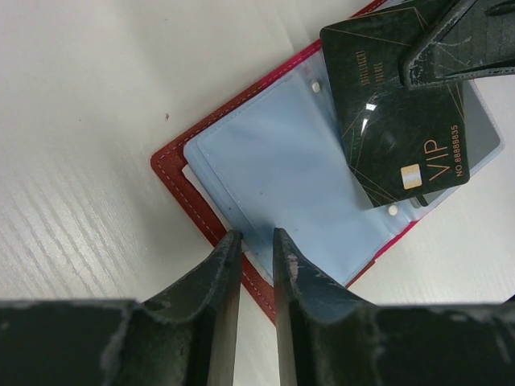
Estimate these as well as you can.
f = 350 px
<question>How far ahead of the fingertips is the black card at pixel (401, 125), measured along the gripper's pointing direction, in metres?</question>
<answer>Approximately 0.04 metres.</answer>
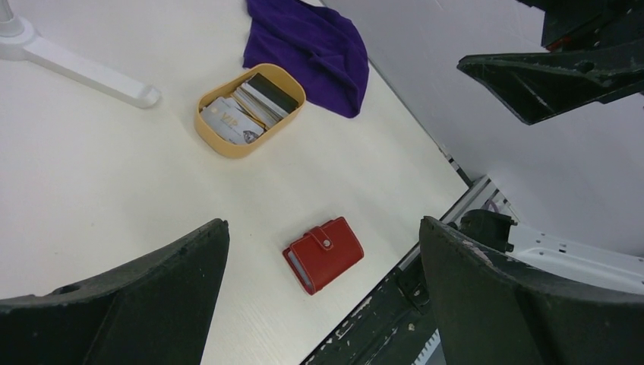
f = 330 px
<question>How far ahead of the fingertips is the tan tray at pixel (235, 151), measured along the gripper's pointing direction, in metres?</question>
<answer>Approximately 0.26 metres.</answer>
